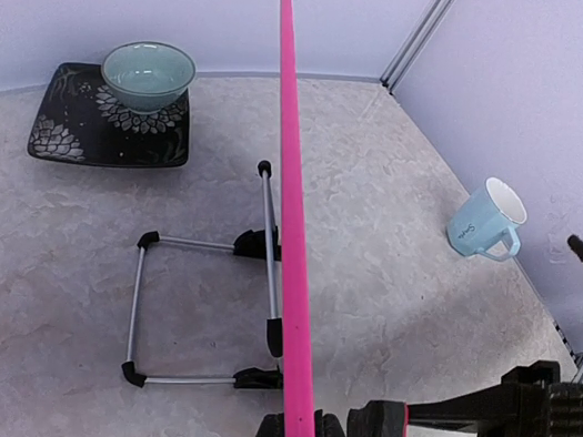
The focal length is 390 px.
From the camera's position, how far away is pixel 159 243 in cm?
39.2

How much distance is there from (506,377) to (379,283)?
27.0cm

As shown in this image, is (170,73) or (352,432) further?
(170,73)

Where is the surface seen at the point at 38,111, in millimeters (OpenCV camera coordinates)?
(-308, -134, 399)

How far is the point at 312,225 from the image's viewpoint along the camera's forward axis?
0.49 metres

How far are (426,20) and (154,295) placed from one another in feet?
2.50

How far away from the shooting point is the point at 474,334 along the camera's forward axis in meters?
0.48

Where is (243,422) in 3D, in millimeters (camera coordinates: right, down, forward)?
(-43, 180, 314)

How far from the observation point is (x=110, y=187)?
1.339 ft

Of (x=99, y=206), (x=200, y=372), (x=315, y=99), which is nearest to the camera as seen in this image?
(x=200, y=372)

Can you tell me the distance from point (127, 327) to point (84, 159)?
200 mm

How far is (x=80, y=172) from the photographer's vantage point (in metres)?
0.40

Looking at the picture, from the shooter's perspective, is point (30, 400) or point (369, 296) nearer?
point (30, 400)

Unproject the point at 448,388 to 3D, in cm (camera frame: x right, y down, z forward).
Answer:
(18.8, 20.2, 41.3)

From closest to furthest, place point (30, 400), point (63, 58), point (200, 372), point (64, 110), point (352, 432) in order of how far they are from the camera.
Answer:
point (352, 432) → point (30, 400) → point (200, 372) → point (64, 110) → point (63, 58)

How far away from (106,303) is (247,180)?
235 mm

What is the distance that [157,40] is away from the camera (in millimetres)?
528

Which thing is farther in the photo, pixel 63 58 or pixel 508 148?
pixel 508 148

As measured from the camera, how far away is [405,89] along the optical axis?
2.834ft

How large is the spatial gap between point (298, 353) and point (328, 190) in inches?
18.17

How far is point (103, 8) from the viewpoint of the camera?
0.44 meters

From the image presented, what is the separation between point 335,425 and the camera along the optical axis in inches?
3.25

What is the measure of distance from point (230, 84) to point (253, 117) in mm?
81
